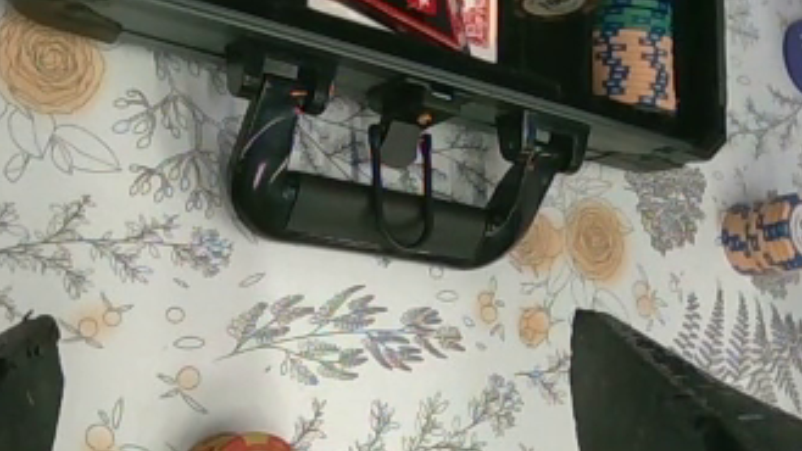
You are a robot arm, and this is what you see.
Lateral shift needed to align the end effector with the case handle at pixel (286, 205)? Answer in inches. 0.4 inches left, roughly.
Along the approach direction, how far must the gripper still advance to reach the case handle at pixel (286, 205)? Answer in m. Approx. 0.144 metres.
